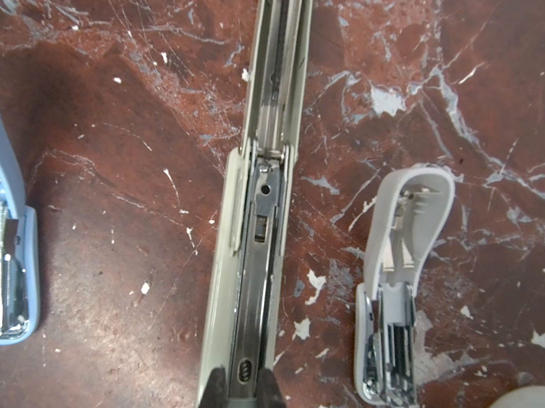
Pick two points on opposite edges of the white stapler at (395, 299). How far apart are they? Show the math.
Real size ≈ 11.3 cm
Edges: (377, 404), (418, 167)
Size in pixels = sqrt((418 - 377)^2 + (404 - 167)^2) = 241 px
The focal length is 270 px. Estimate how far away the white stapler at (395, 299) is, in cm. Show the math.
Distance from the camera = focal length * real size / size in pixels = 270 * 11.3 / 241 = 12.7 cm
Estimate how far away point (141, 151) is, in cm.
13.7
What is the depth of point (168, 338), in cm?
13.7
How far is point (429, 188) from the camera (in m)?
0.114
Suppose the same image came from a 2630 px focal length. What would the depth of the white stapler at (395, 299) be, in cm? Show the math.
Distance from the camera = focal length * real size / size in pixels = 2630 * 11.3 / 241 = 123.3 cm
